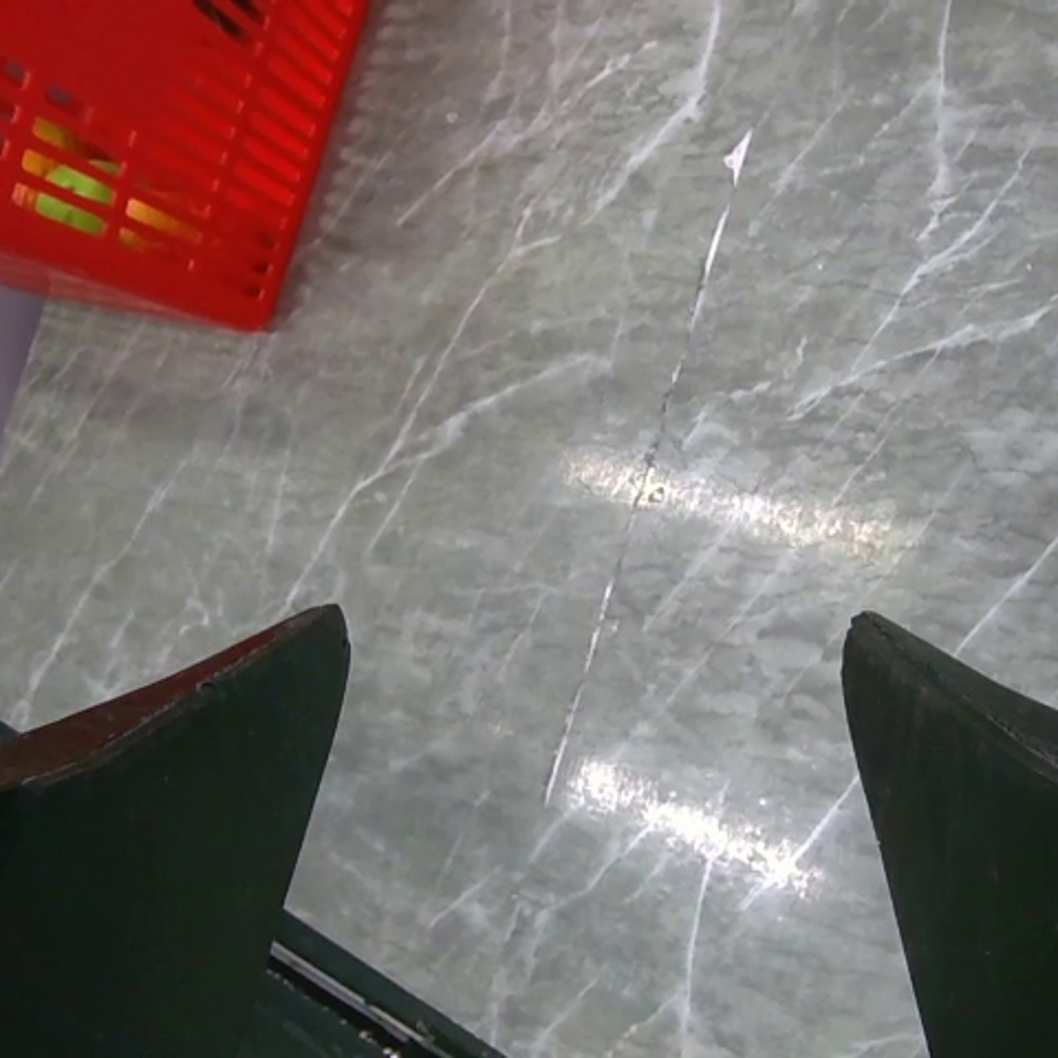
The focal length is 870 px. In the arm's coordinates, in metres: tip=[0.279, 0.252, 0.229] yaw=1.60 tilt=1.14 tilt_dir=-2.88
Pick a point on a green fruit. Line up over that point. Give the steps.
Green fruit: pixel (65, 177)
Going straight down, the gripper lands at: (856, 673)
Gap right in the picture ~ -0.317 m
Gap up in the picture ~ 0.224 m
Picture right, in the arm's axes = (cos(yaw), sin(yaw)) = (cos(1.60), sin(1.60)) = (-0.029, 1.000)
Picture up, in the arm's axes = (-sin(yaw), cos(yaw)) = (-1.000, -0.029)
Move = gap right * picture right + gap up * picture up = -0.317 * (-0.029, 1.000) + 0.224 * (-1.000, -0.029) = (-0.215, -0.323) m
Target = tip + move = (0.279, 0.252) + (-0.215, -0.323) = (0.064, -0.071) m
Length of the move = sqrt((-0.215)**2 + (-0.323)**2) = 0.388 m
Lined up already (within 0.02 m)? 0.388 >= 0.02, so no
